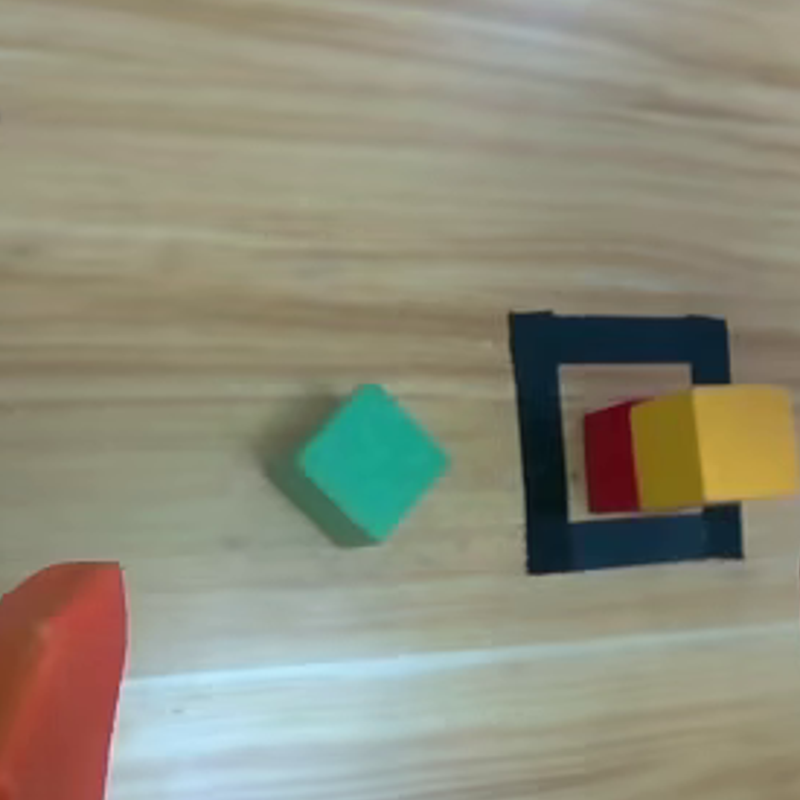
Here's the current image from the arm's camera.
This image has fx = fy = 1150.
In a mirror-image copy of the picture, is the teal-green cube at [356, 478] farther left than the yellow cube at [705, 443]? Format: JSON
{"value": "no"}
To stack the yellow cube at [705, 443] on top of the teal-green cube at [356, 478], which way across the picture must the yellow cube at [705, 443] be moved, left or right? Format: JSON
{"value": "left"}
